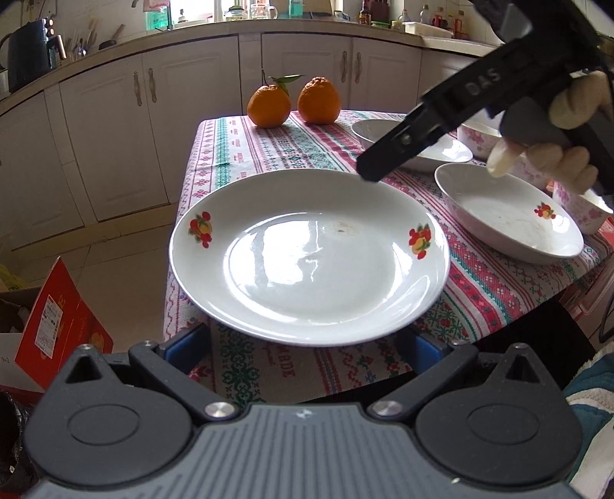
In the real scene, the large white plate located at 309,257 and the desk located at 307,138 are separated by 0.293 meters, point to point.
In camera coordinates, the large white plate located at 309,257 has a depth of 0.201 meters.
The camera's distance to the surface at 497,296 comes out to 0.175 meters.
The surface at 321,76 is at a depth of 1.007 meters.
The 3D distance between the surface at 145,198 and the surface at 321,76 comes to 0.917 meters.
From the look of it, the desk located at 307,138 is 0.426 meters from the camera.
